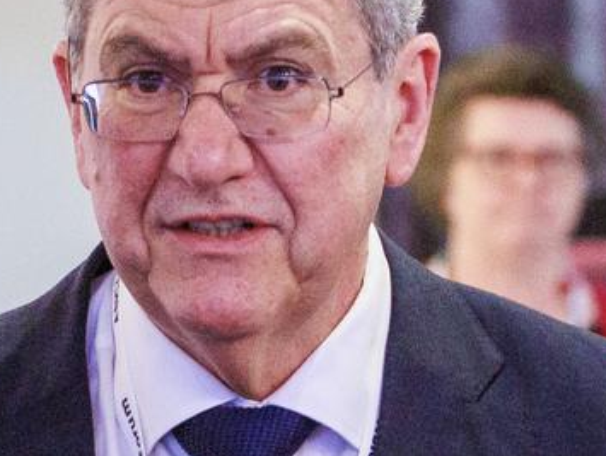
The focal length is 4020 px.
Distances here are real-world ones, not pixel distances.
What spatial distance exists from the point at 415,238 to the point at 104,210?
410 centimetres

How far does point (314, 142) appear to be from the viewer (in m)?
3.61

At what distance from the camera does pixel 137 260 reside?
3607mm

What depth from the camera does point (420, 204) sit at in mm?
7481

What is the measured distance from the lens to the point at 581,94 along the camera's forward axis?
24.5ft

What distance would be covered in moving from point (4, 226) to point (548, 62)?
4.97 feet

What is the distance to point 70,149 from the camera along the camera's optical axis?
842 centimetres

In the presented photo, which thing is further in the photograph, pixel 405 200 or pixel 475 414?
pixel 405 200

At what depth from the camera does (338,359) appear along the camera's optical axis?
3847mm

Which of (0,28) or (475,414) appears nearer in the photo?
(475,414)

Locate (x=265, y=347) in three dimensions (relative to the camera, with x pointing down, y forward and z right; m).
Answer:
(0.11, 3.76, -0.04)

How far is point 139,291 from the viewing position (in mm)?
3675

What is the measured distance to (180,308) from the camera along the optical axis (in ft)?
11.7

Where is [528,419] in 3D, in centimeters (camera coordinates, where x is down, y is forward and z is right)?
(18, 387, 22)

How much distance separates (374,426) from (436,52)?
40 centimetres

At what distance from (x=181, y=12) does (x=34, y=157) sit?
491 centimetres

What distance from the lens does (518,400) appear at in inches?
154

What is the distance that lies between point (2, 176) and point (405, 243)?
1118 mm

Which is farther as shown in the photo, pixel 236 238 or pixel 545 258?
pixel 545 258

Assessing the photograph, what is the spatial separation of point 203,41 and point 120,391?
47 centimetres

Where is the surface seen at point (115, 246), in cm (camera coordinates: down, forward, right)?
(2, 363, -17)
